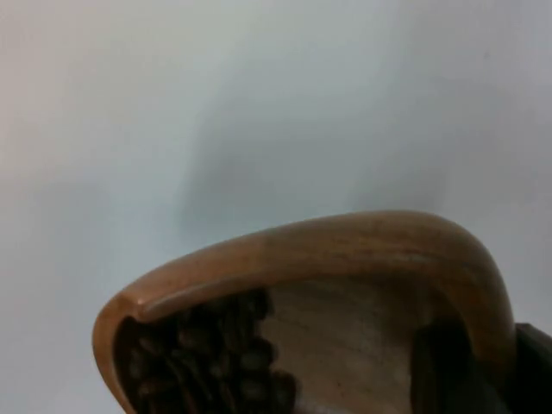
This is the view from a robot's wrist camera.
Query: I need the actual distance from the surface at column 352, row 260 to the surface at column 219, row 253, not the on-screen one. [mm] Digits only.
Result: 31
Query: The surface at column 352, row 260: less than 200 mm from camera?
Result: yes
Query: I need to know: is the surface at column 209, row 219 over 370 mm from the camera?
Result: no
Query: Which lies at a shorter distance from the camera: the surface at column 219, row 253 or the surface at column 238, row 129?
Result: surface at column 219, row 253
